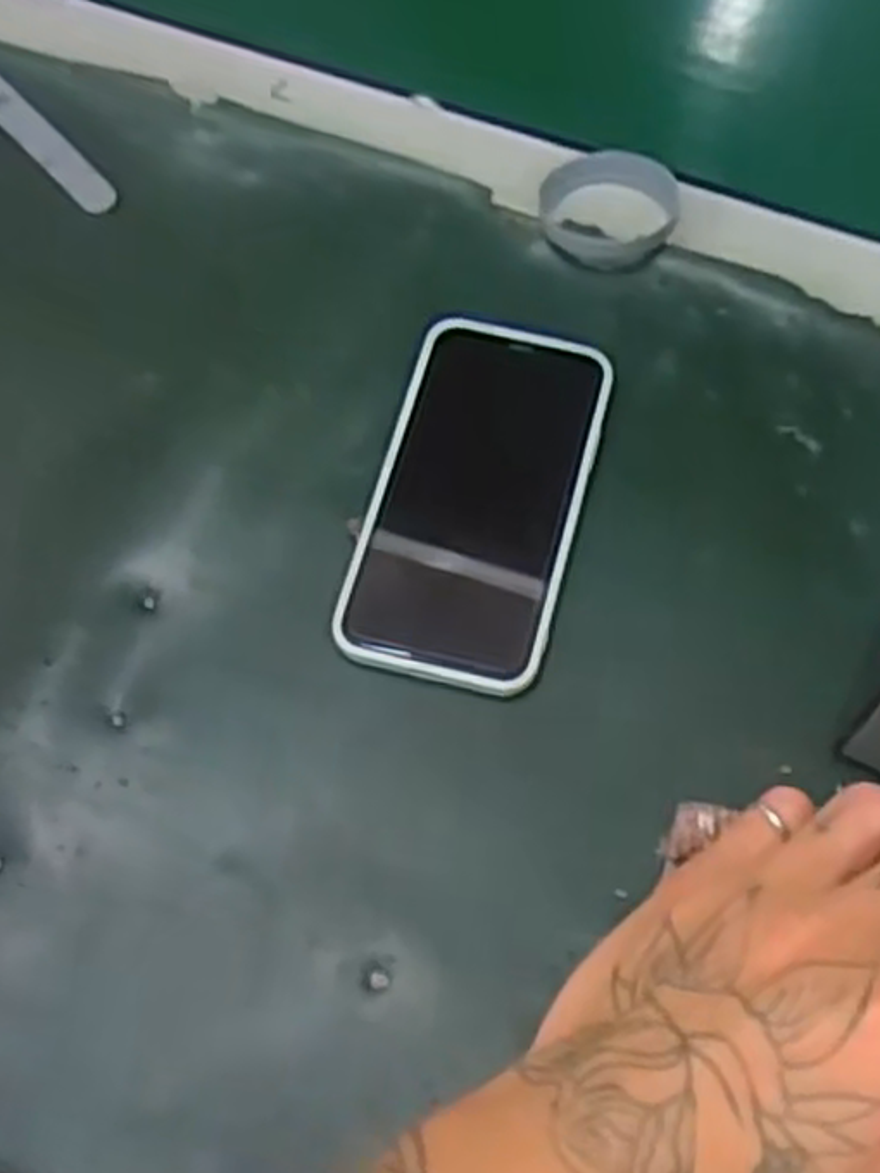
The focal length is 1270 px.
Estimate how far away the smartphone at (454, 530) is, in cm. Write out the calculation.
Edges: (520, 329), (427, 681)
Physical size across the line of sight ≈ 13.5 cm
Apparent size = sqrt((520 - 427)^2 + (681 - 329)^2) = 364 px
Distance = focal length * physical size / apparent size = 1270 * 13.5 / 364 = 47.1 cm
